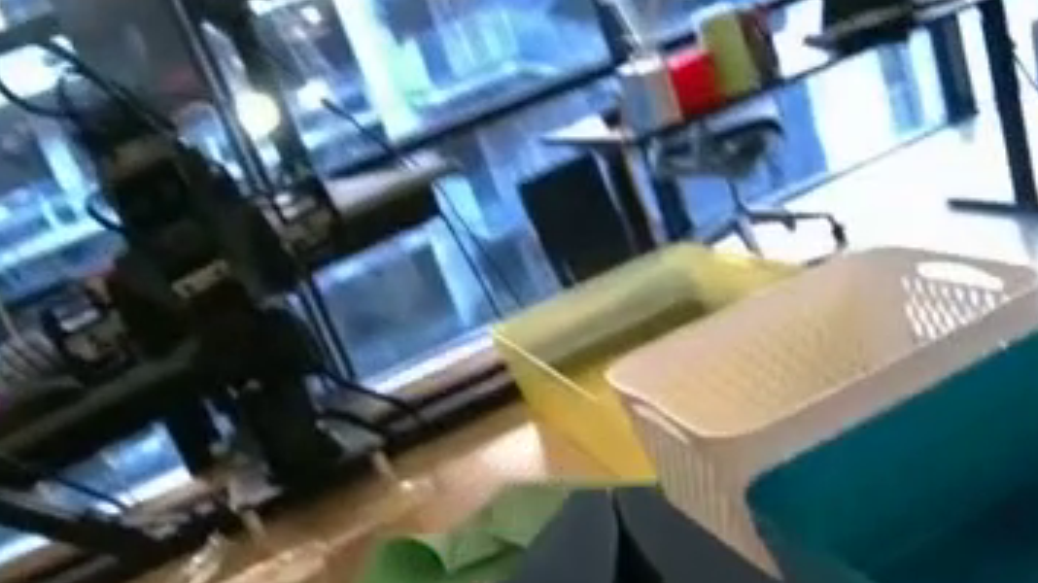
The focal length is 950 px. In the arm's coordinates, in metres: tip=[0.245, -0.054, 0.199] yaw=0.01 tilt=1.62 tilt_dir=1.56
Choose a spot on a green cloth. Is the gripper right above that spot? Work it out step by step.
Green cloth: at (430, 575)
Where the gripper would land: below the image
Offset right in the image: about -0.147 m
Offset up in the image: about 0.379 m
Image right, in the arm's axes = (cos(yaw), sin(yaw)) = (cos(0.01), sin(0.01)) = (1.000, 0.010)
Image up, in the arm's axes = (-sin(yaw), cos(yaw)) = (-0.010, 1.000)
Move = offset right * image right + offset up * image up = -0.147 * (1.000, 0.010) + 0.379 * (-0.010, 1.000) = (-0.151, 0.378) m
Target = tip + move = (0.245, -0.054) + (-0.151, 0.378) = (0.094, 0.324) m
Distance to move = sqrt((-0.151)^2 + 0.378^2) = 0.407 m
Lined up (within 0.02 m)? 0.407 >= 0.02, so no
